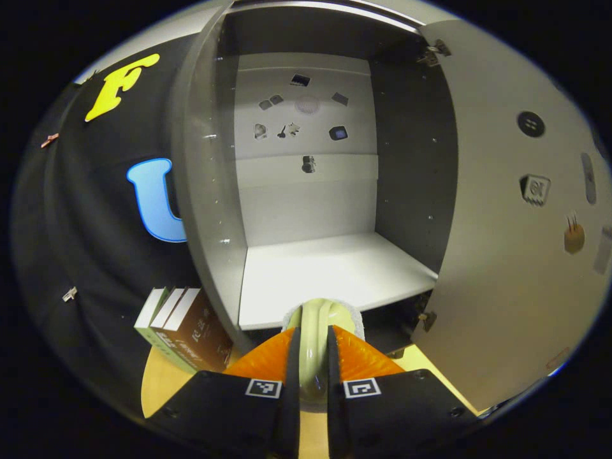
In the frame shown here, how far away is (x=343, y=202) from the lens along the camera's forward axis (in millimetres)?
534

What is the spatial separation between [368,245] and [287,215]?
0.724 ft

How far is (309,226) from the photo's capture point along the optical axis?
539 millimetres

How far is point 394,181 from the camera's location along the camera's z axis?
44.8 cm

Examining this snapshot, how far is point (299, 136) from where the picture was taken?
0.459 meters

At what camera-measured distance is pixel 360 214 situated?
0.557 metres

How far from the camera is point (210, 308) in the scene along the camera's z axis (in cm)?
45.7

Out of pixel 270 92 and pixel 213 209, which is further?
pixel 270 92

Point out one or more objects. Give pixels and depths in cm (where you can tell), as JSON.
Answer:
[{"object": "white shelf", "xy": [326, 268], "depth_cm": 39.6}, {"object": "cabinet", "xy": [205, 191], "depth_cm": 21.8}, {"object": "door", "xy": [517, 223]}]

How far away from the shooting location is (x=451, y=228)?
27.1cm

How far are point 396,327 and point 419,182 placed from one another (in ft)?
1.265

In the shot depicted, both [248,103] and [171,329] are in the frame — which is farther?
[248,103]

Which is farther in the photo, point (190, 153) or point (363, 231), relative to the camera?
point (363, 231)

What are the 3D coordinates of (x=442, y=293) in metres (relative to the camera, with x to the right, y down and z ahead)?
(0.241, 0.129, 0.286)

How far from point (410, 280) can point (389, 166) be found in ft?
1.050

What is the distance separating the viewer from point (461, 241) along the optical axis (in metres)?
0.249

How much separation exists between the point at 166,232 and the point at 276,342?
1.978 ft

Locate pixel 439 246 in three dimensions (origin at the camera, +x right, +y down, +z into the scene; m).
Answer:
(0.247, 0.035, 0.319)
